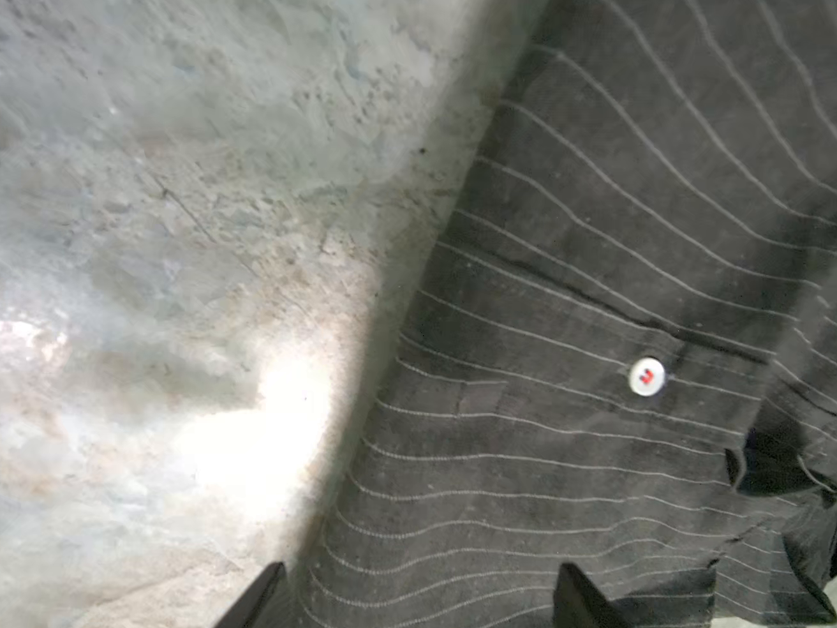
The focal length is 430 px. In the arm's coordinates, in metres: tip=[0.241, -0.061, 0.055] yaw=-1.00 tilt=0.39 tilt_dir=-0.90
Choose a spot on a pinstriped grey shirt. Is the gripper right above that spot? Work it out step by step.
Pinstriped grey shirt: at (712, 212)
Going straight down, the gripper lands at: (374, 485)
Error right in the image ≈ 0.102 m
Error up in the image ≈ 0.066 m
Image right, in the arm's axes = (cos(yaw), sin(yaw)) = (cos(-1.00), sin(-1.00)) = (0.540, -0.841)
Image up, in the arm's axes = (-sin(yaw), cos(yaw)) = (0.841, 0.540)
Move = error right × image right + error up × image up = 0.102 × (0.540, -0.841) + 0.066 × (0.841, 0.540) = (0.111, -0.050) m
Goal = tip + move = (0.241, -0.061) + (0.111, -0.050) = (0.352, -0.111) m
Distance to move = √(0.111² + (-0.050)²) = 0.122 m
Lined up (within 0.02 m)? 0.122 ≥ 0.02, so no
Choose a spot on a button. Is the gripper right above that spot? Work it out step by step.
Button: at (648, 375)
Going straight down, the gripper lands at: (374, 485)
Error right in the image ≈ 0.085 m
Error up in the image ≈ 0.021 m
Image right, in the arm's axes = (cos(yaw), sin(yaw)) = (cos(-1.00), sin(-1.00)) = (0.540, -0.841)
Image up, in the arm's axes = (-sin(yaw), cos(yaw)) = (0.841, 0.540)
Move = error right × image right + error up × image up = 0.085 × (0.540, -0.841) + 0.021 × (0.841, 0.540) = (0.064, -0.060) m
Goal = tip + move = (0.241, -0.061) + (0.064, -0.060) = (0.305, -0.121) m
Distance to move = √(0.064² + (-0.060)²) = 0.088 m
Lined up (within 0.02 m)? 0.088 ≥ 0.02, so no
